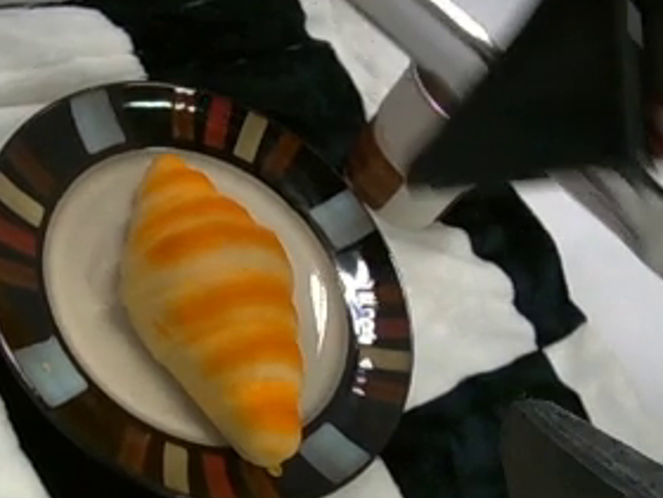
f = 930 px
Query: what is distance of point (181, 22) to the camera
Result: around 53 cm
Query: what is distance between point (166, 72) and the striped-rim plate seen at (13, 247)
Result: around 15 cm
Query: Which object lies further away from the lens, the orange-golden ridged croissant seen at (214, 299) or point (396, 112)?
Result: point (396, 112)
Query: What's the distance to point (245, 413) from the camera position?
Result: around 38 cm
